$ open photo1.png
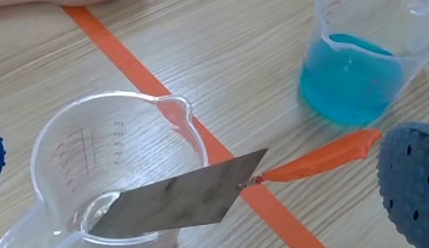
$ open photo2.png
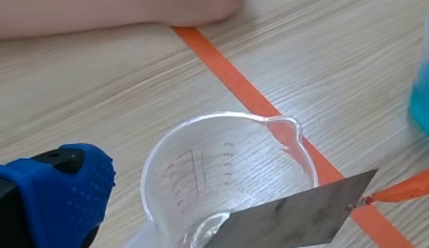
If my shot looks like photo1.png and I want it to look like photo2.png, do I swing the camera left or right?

left

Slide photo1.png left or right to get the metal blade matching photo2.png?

right

